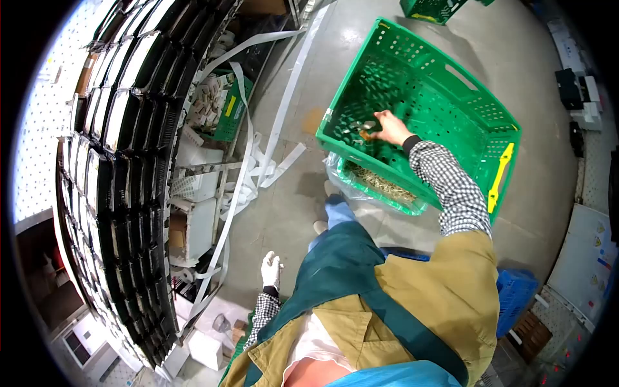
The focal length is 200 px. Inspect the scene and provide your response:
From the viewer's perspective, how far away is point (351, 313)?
8.07 inches

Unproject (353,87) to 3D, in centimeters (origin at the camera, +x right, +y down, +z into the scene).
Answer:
(10.8, -35.5, 57.5)

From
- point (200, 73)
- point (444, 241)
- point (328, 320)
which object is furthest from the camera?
point (200, 73)

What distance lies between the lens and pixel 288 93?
1.249 m

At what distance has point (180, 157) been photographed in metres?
0.879

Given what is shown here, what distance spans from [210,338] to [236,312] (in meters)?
0.731

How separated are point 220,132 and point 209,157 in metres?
0.155

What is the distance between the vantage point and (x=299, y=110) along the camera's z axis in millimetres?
1277

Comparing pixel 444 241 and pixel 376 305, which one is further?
pixel 444 241

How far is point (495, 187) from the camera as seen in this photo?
0.470 metres

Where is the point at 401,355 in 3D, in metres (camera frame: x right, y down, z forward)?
(0.076, 0.149, 0.131)

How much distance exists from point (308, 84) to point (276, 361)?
4.804 feet

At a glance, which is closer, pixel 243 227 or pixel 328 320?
pixel 328 320

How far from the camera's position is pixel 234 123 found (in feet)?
3.502

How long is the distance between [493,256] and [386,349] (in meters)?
0.192

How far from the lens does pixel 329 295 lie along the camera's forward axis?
0.277m

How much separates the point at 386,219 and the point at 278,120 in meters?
1.030

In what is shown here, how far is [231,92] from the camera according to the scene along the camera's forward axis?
2.934 feet

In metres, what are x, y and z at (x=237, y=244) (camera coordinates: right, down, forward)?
(-0.647, 0.379, 1.442)

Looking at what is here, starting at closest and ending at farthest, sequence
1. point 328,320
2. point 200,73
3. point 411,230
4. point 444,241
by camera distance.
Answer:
point 328,320 → point 444,241 → point 200,73 → point 411,230

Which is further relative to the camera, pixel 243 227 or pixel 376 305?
pixel 243 227

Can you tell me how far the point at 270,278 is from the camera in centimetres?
55.9

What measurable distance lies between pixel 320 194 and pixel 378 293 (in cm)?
110.6
